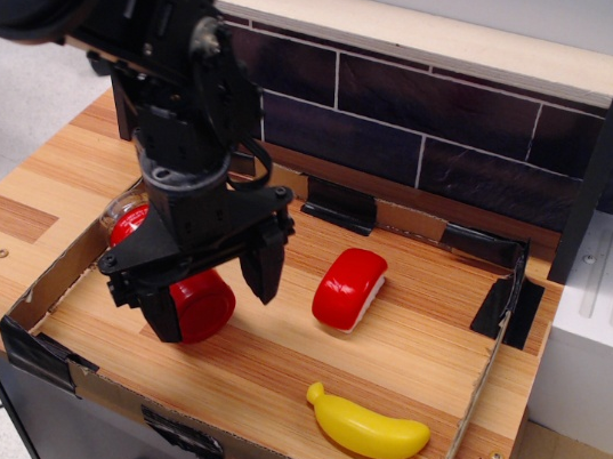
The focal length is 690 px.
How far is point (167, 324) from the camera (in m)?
0.360
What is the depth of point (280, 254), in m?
0.369
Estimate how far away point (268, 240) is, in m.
0.358
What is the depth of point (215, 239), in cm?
33.8
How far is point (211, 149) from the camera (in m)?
0.300
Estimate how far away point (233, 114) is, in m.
0.291
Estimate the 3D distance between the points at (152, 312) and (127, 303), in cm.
1.3
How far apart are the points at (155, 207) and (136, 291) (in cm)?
4.3
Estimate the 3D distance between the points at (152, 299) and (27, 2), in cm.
18.0
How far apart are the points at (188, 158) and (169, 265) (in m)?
0.076
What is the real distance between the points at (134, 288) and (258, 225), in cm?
7.1
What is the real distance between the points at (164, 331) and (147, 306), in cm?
2.6
